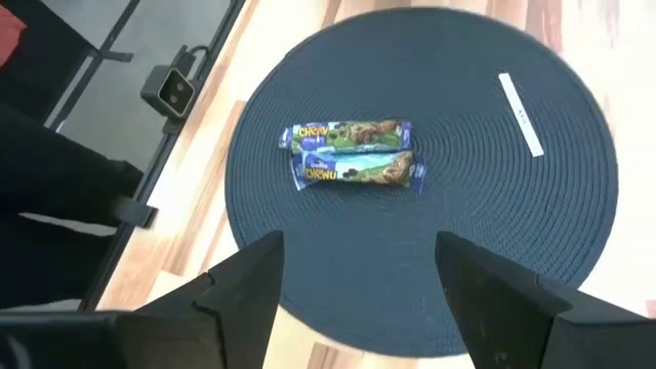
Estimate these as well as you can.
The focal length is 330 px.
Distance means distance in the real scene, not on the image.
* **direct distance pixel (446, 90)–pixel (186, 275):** 0.330 metres
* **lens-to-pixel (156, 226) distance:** 0.362 metres
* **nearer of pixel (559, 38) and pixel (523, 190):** pixel (523, 190)
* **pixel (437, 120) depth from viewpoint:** 0.344 metres
